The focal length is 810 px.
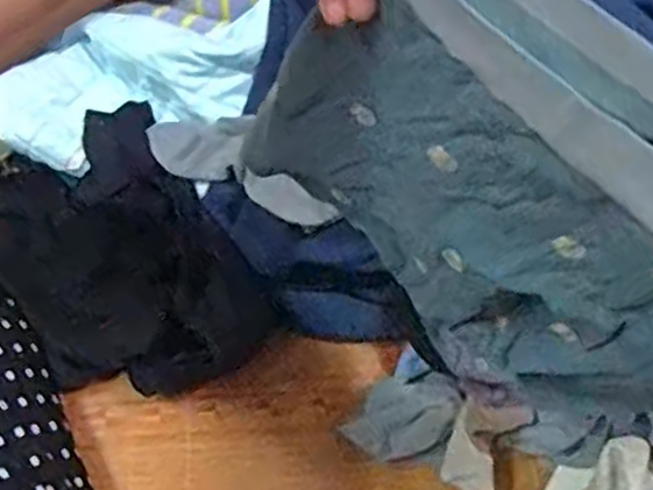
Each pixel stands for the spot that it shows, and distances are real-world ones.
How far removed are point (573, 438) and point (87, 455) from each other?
408mm

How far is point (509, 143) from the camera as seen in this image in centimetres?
38.7

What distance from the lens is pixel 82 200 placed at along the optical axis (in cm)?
69.1

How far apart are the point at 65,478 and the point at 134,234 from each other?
21.1 centimetres

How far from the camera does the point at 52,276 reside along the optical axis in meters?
0.691

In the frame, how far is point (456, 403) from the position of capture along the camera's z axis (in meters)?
0.684

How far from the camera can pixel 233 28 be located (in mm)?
699

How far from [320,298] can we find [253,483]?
17.3 cm

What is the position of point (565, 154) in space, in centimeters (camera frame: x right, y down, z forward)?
(10.6, -4.0, 36.9)

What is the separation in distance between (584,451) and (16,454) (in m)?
0.451

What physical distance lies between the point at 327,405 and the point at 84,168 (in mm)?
299

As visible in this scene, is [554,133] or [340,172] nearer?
[554,133]

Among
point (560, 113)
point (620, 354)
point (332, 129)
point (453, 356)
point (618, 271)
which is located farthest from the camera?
point (453, 356)

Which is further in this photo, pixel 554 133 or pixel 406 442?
pixel 406 442

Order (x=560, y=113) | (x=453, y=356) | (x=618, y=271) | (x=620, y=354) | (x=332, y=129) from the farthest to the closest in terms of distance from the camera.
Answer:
(x=453, y=356), (x=332, y=129), (x=620, y=354), (x=618, y=271), (x=560, y=113)

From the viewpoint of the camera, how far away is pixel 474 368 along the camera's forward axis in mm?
641

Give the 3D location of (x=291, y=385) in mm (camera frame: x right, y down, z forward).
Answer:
(-32, 127, 721)

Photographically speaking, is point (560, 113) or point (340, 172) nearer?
point (560, 113)

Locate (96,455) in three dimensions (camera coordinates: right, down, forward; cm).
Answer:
(-20.0, 18.3, 68.5)

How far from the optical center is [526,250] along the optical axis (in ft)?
1.397

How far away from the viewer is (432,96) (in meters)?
0.401

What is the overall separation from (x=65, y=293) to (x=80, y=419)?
0.111m

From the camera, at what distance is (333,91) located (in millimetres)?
463
